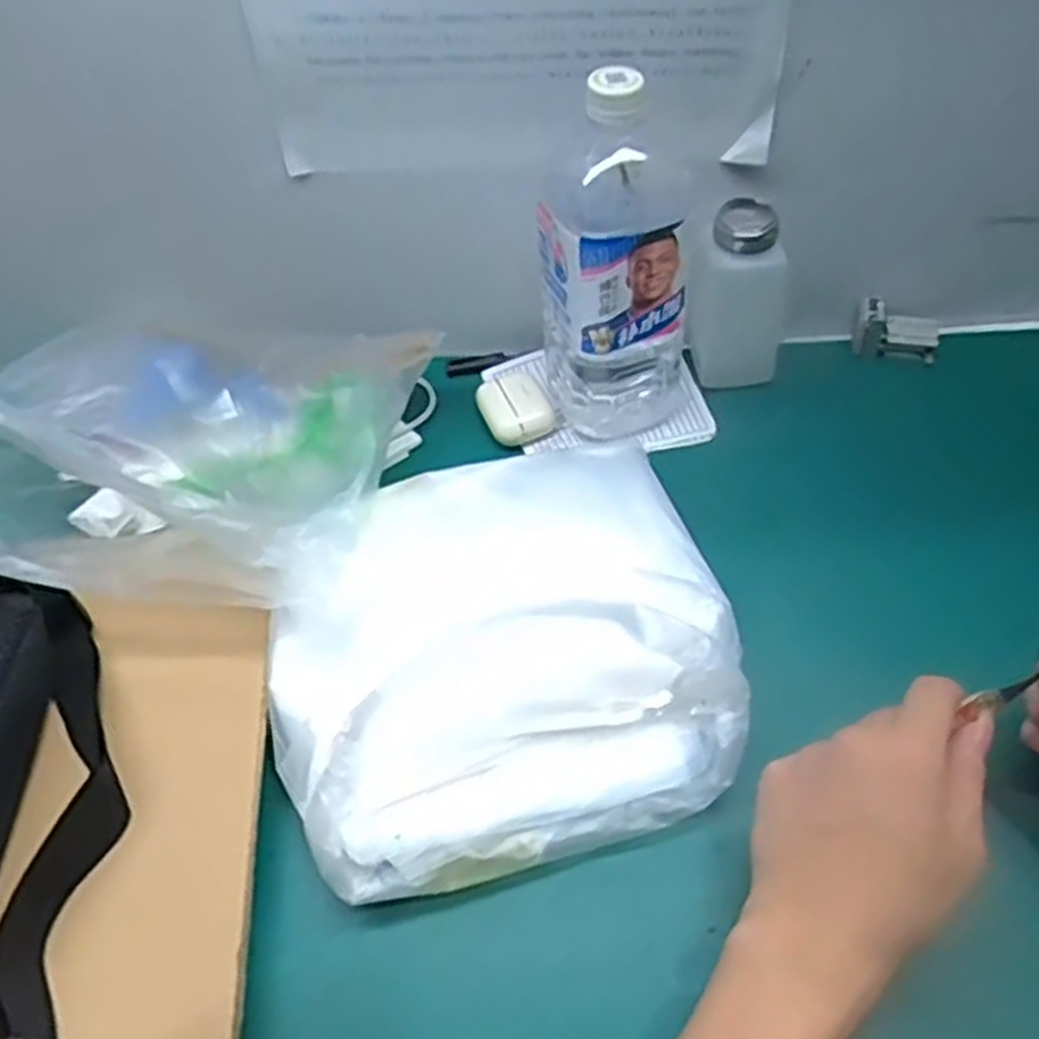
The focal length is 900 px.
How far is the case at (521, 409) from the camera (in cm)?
60.8
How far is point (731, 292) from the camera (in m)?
0.577
